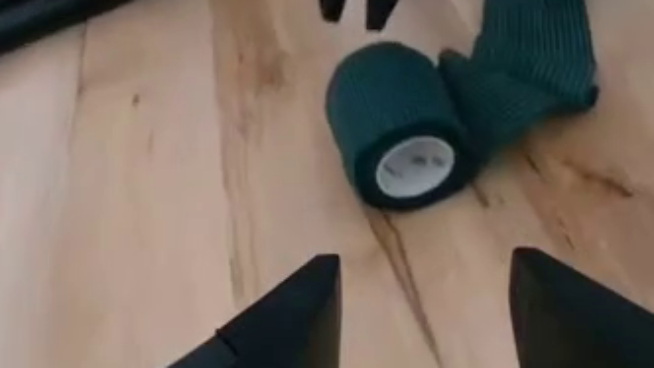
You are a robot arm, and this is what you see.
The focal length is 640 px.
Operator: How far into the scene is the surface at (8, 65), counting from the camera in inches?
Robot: 18.7
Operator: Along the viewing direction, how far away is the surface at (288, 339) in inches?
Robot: 2.8
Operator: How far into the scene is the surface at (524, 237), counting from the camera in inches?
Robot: 9.2
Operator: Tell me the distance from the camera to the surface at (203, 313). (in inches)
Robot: 10.5
